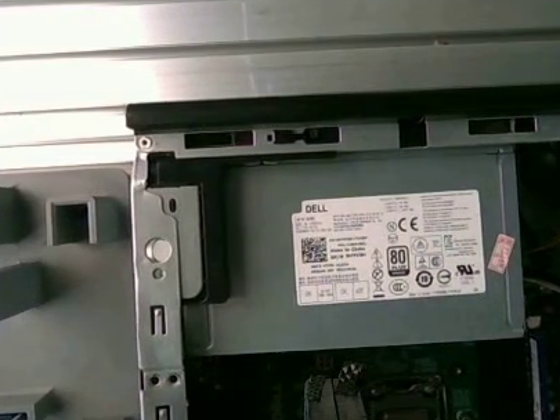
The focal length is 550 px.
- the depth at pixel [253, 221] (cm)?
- 22.3 cm
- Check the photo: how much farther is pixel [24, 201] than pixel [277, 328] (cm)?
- 15.6 cm
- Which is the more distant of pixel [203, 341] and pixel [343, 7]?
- pixel [343, 7]
